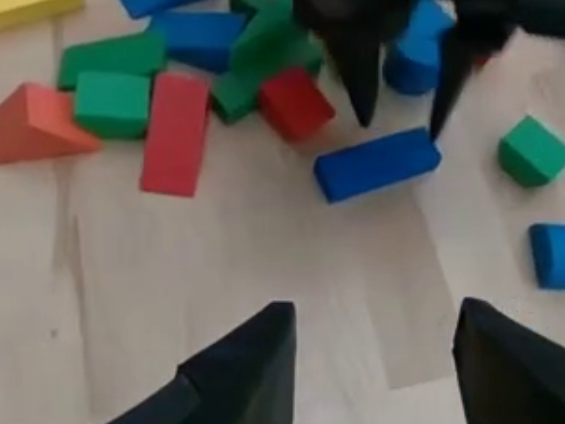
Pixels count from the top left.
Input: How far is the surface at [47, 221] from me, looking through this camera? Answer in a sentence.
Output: The estimated depth of the surface at [47, 221] from the camera is 32.2 cm.
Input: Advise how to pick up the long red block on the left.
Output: Close the jaws gently across its narrow width near the middle, taking care not to bump the green block beside it.
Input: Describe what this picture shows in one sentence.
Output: Colourful toy blocks in several shapes lie on a pale wooden surface, with dark gripper-like jaws at the bottom and blurry dark prongs at the top.
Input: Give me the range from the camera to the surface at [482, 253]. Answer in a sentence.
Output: The picture puts the surface at [482, 253] at a depth of 34.0 cm.
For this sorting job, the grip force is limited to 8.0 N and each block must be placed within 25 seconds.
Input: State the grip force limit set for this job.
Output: The grip force limit is 8.0 N.
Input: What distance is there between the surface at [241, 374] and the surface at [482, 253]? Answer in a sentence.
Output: The distance of the surface at [241, 374] from the surface at [482, 253] is about 29.1 cm.
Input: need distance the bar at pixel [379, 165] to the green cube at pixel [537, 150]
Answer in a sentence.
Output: From the bar at pixel [379, 165] to the green cube at pixel [537, 150] it is 9.8 cm.
